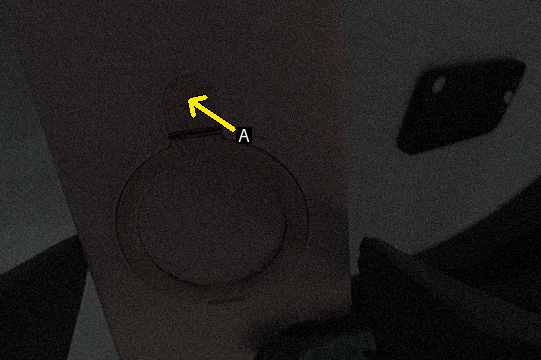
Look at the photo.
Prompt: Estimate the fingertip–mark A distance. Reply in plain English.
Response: Right now, mark A is 5.0 centimeters from the gripper tips.

